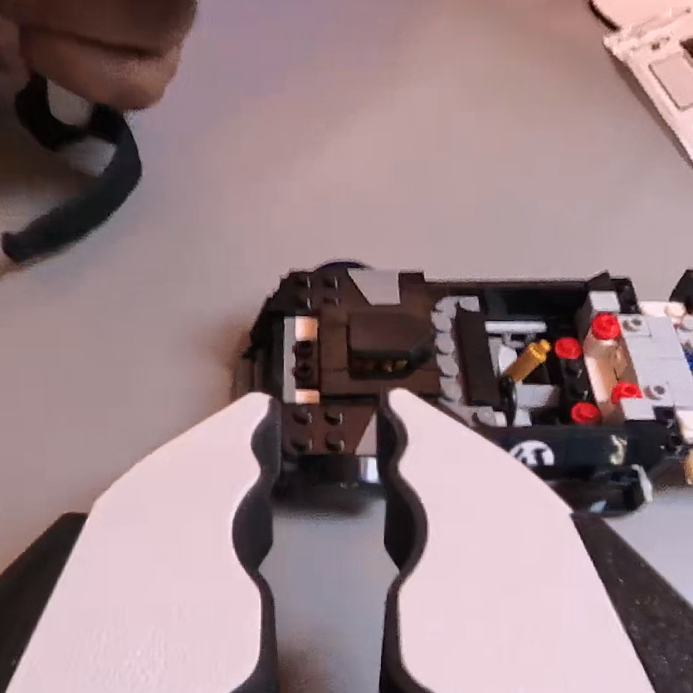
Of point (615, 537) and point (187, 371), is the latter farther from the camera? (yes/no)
Yes.
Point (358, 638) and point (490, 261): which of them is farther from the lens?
point (490, 261)
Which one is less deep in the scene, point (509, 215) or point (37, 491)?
point (37, 491)
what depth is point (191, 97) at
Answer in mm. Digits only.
312
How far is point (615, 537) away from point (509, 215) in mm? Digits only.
196
